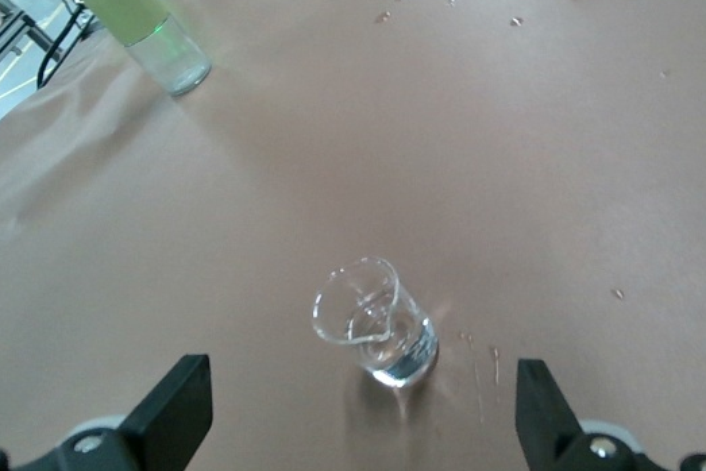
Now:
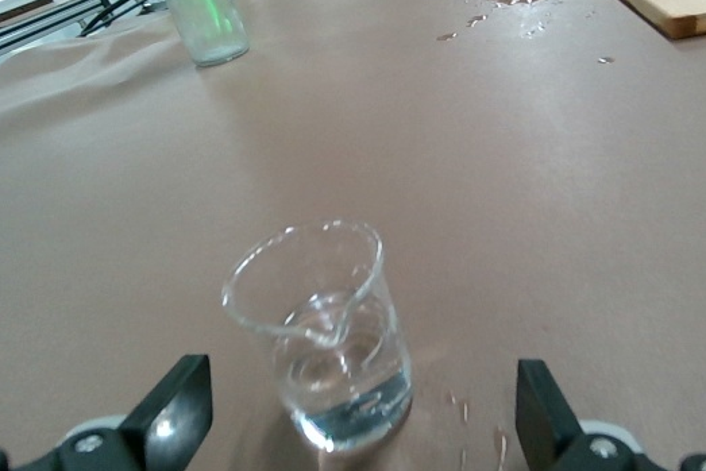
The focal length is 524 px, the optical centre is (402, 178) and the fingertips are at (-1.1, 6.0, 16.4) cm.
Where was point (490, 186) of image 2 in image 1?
[454, 171]
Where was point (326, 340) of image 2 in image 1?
[383, 337]
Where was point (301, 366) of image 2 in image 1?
[367, 343]
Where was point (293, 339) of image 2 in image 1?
[363, 342]
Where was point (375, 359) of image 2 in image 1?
[412, 329]
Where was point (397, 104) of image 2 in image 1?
[362, 104]
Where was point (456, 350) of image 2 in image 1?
[457, 303]
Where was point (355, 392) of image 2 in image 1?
[405, 350]
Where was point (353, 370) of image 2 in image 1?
[402, 341]
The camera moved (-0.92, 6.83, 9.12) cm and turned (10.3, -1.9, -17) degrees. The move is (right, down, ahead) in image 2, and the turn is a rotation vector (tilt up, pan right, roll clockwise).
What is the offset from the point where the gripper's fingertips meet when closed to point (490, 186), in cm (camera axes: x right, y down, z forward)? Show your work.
Match in image 1: (454, 171)
Lens distortion: small
Without the rotation = (454, 171) rotated by (-10.3, 1.9, 17) degrees = (458, 283)
Disparity in y = 283 - 186 = 97 px
Pixels from centre = 283 - 178 = 105 px
Depth = (focal length * move down - pixels from centre * move ahead) / disparity = (524 * 6.83 - 105 * 9.12) / 97 = (3578.92 - 957.6) / 97 = 2621.32 / 97 = 27.0 cm
Right of the camera = (x - centre x) * depth / focal length = (490 - 402) * 27.0 / 524 = 4.5 cm
Down from the camera = (y - centre y) * depth / focal length = (186 - 178) * 27.0 / 524 = 0.4 cm
From the fingertips = (right, down, depth) - fingertips = (4.5, 0.4, 27.0) - (-1.1, 6.0, 16.4) = (5.6, -5.6, 10.6) cm
Would closing now pinch that exact spot? no
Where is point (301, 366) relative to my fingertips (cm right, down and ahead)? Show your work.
Match in image 1: (367, 343)
Lens distortion: small
Without the rotation = (367, 343) rotated by (-10.3, 1.9, 17) degrees = (318, 435)
Disparity in y = 435 - 366 = 69 px
Pixels from centre = 435 - 178 = 257 px
Depth = (focal length * move down - pixels from centre * move ahead) / disparity = (524 * 6.83 - 257 * 9.12) / 69 = (3578.92 - 2343.84) / 69 = 1235.08 / 69 = 17.9 cm
Right of the camera = (x - centre x) * depth / focal length = (301 - 402) * 17.9 / 524 = -3.5 cm
Down from the camera = (y - centre y) * depth / focal length = (366 - 178) * 17.9 / 524 = 6.4 cm
From the fingertips = (right, down, depth) - fingertips = (-3.5, 6.4, 17.9) - (-1.1, 6.0, 16.4) = (-2.4, 0.4, 1.5) cm
Would closing now pinch that exact spot? no
